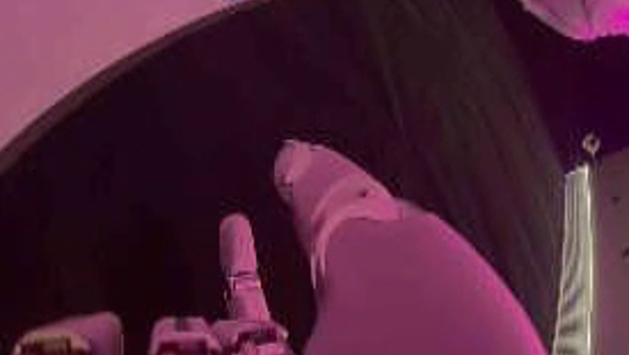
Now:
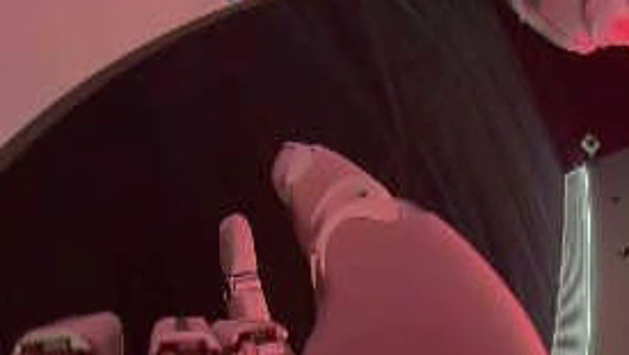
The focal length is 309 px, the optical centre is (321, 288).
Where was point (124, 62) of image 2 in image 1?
[127, 62]
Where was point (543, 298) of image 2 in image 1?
[543, 298]
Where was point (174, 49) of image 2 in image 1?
[177, 48]
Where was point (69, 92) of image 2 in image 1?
[72, 92]
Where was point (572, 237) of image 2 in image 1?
[573, 236]
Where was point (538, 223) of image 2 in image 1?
[539, 222]
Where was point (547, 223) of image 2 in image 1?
[548, 222]
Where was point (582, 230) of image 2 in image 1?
[582, 229]
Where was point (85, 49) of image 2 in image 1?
[88, 48]
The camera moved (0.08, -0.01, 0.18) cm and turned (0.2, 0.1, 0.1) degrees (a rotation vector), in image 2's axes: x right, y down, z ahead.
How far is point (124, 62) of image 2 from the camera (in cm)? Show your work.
Same point in image 1: (127, 62)
Lens distortion: too large to triangulate
Estimated depth: about 20.2 cm
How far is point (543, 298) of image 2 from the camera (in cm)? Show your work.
Same point in image 1: (543, 298)
Lens distortion: too large to triangulate
Estimated depth: about 134.3 cm
